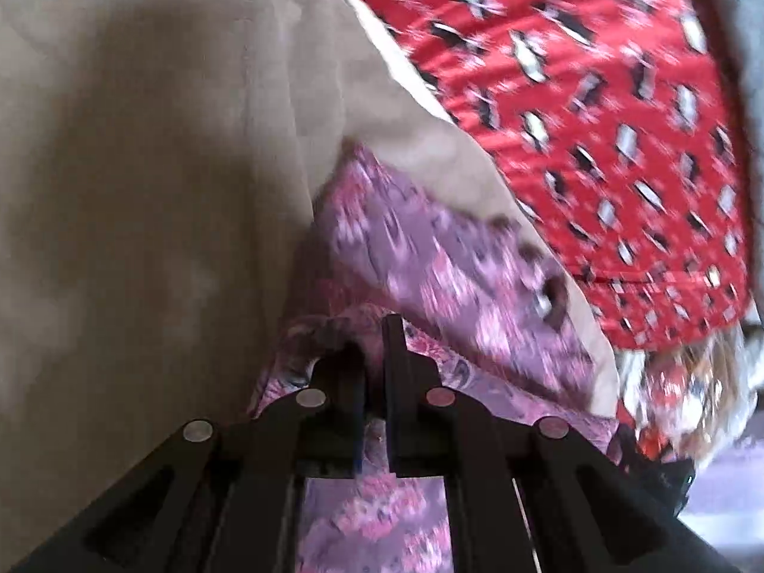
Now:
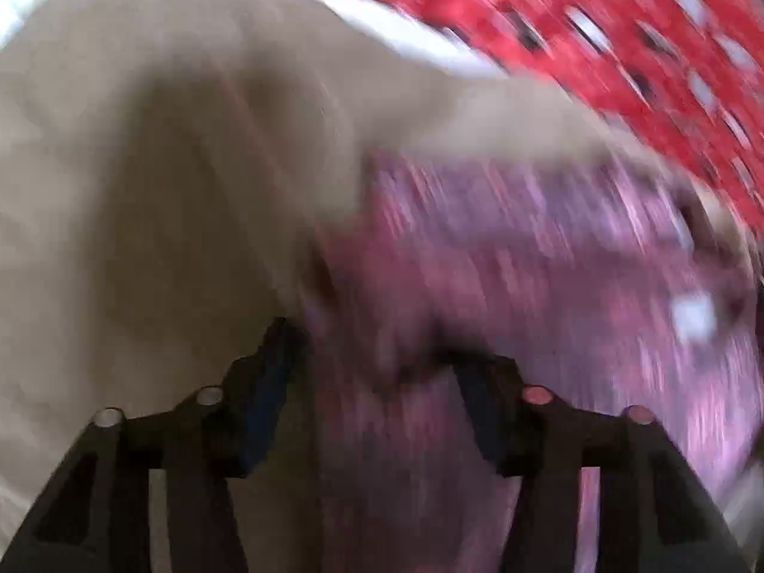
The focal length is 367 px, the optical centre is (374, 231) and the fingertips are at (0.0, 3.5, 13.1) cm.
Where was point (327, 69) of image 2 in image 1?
[343, 64]
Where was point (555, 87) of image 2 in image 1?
[490, 161]
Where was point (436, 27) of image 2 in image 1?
[423, 75]
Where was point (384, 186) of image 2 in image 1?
[354, 168]
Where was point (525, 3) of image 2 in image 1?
[499, 90]
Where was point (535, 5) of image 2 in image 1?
[506, 95]
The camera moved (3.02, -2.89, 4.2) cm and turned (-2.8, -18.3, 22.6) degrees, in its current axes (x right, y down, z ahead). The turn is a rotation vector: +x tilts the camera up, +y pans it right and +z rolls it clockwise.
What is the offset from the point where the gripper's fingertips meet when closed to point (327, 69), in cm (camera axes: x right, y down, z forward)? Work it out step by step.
Match in image 1: (343, 64)
Lens distortion: small
Without the rotation = (343, 64) rotated by (2.8, 18.3, -22.6) degrees = (392, 45)
Disparity in x = 392 - 327 = 65 px
Pixels from centre = 392 - 374 = 18 px
Depth = (focal length · move right - pixels from centre · move ahead) / disparity = (367 · 3.02 - 18 · 4.2) / 65 = (1108.34 - 75.6) / 65 = 1032.74 / 65 = 15.9 cm
Right of the camera ≈ -2.2 cm
Down from the camera ≈ -7.5 cm
From the fingertips = (right, down, depth) - fingertips = (-2.2, -7.5, 15.9) - (0.0, 3.5, 13.1) = (-2.2, -11.0, 2.8) cm
Between the fingers? no
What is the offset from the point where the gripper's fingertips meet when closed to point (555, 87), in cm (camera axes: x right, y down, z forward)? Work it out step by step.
Match in image 1: (490, 161)
Lens distortion: too large to triangulate
Depth ≈ 20.2 cm
Right of the camera ≈ 11.6 cm
Down from the camera ≈ -9.3 cm
From the fingertips = (right, down, depth) - fingertips = (11.6, -9.3, 20.2) - (0.0, 3.5, 13.1) = (11.6, -12.8, 7.1) cm
Between the fingers? no
